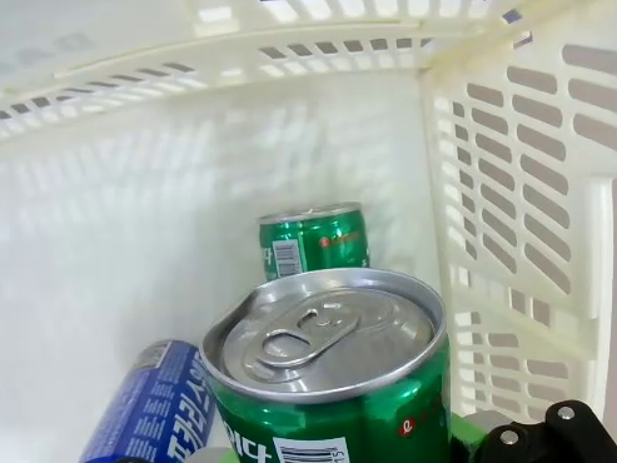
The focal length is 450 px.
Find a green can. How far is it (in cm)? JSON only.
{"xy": [327, 364], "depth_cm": 10.2}
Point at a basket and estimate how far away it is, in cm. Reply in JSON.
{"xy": [527, 118], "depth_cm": 15.3}
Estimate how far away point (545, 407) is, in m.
0.175
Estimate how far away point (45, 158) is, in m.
0.199
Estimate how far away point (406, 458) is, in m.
0.102
